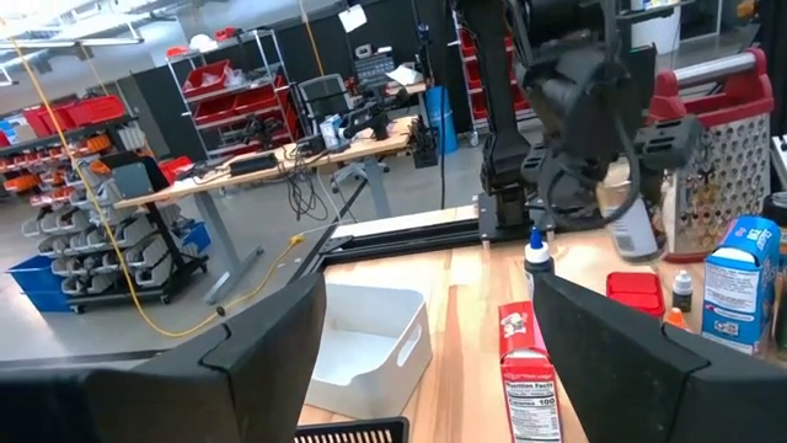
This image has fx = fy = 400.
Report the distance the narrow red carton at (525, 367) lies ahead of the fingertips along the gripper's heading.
13.9 cm
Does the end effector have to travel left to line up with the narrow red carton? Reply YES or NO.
NO
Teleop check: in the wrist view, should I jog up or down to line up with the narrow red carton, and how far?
down by 13.9 cm
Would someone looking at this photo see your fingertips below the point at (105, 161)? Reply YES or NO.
YES
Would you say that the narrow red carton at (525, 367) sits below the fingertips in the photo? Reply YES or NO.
YES
